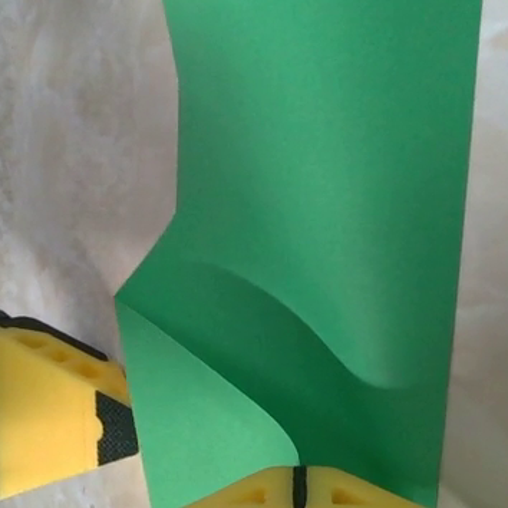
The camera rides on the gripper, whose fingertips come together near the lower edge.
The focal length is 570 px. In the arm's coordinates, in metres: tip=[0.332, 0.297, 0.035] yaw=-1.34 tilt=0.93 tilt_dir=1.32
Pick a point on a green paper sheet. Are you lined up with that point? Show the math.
Green paper sheet: pixel (287, 310)
Where the gripper would land, going straight down: (387, 465)
Gap right in the picture ≈ -0.028 m
Gap up in the picture ≈ 0.027 m
Picture right, in the arm's axes = (cos(yaw), sin(yaw)) = (cos(-1.34), sin(-1.34)) = (0.229, -0.973)
Picture up, in the arm's axes = (-sin(yaw), cos(yaw)) = (0.973, 0.229)
Move = gap right × picture right + gap up × picture up = -0.028 × (0.229, -0.973) + 0.027 × (0.973, 0.229) = (0.020, 0.033) m
New position = tip + move = (0.332, 0.297) + (0.020, 0.033) = (0.352, 0.330) m
Distance to move = √(0.020² + 0.033²) = 0.039 m
Lined up (within 0.02 m)? 0.039 ≥ 0.02, so no
